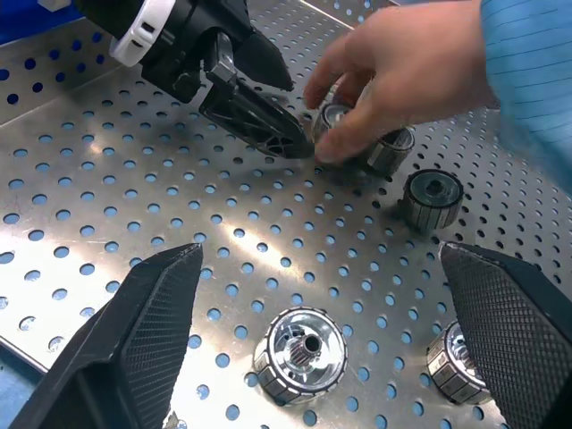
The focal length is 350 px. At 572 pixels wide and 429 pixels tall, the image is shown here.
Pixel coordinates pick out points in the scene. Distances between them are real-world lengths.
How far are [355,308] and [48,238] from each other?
0.554 ft

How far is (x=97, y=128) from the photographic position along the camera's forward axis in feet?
0.743

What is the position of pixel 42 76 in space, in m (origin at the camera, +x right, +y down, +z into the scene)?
(-0.142, -0.082, 0.211)

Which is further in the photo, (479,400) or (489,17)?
(479,400)

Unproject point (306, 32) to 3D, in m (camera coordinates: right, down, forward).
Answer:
(0.028, -0.195, 0.381)

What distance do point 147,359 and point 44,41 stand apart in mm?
215

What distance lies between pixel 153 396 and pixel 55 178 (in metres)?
0.176

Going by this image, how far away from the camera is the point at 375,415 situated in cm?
17.3

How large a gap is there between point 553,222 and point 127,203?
1.138 feet

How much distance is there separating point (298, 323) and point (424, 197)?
129mm

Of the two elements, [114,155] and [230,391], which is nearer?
[230,391]

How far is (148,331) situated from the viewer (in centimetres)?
6.5

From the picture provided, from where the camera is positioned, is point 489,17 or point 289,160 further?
point 289,160

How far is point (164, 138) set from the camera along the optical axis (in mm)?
238

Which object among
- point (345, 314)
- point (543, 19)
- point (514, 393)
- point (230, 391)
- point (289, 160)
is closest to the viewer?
point (514, 393)

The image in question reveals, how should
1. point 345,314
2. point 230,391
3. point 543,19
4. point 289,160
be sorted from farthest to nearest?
point 289,160, point 345,314, point 230,391, point 543,19

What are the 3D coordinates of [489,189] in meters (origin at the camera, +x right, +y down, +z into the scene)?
(0.183, -0.020, 0.307)

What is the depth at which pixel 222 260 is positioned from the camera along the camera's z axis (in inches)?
7.87

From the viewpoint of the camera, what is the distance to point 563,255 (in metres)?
0.285

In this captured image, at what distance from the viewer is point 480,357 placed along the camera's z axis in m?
0.081

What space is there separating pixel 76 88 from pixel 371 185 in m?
0.216

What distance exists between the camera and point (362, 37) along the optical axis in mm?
191

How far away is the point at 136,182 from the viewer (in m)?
0.212
